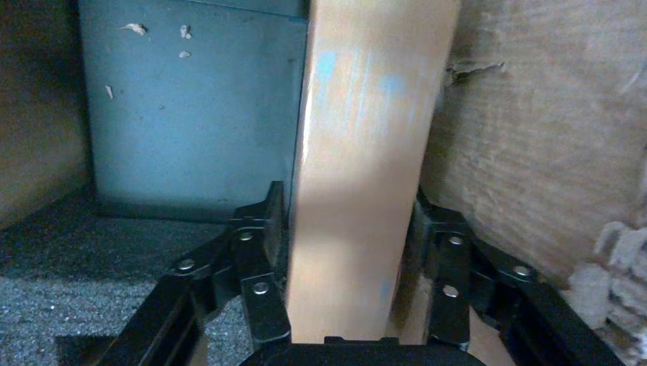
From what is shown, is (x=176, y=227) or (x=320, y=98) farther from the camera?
(x=176, y=227)

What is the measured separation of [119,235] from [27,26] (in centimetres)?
15.6

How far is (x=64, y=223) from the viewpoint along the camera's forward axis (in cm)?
25.6

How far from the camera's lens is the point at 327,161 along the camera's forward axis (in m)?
0.123

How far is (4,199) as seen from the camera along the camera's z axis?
231 millimetres

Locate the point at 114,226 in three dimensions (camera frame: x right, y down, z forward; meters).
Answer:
(-0.172, 0.033, 0.269)

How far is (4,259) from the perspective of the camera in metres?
0.211

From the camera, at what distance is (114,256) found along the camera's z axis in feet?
0.766

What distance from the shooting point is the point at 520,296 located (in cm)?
9.4

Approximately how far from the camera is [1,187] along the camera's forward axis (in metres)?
0.227

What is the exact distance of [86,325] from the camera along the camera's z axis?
0.216 m

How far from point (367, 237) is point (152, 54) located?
22.2 centimetres

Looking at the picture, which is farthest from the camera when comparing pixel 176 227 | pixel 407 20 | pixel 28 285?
pixel 176 227

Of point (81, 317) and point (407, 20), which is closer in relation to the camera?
point (407, 20)

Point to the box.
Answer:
[367, 152]

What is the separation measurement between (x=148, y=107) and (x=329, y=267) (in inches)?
8.45

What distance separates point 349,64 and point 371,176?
0.135ft

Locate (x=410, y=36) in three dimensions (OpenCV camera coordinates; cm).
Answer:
(2.9, -5.0, 11.1)
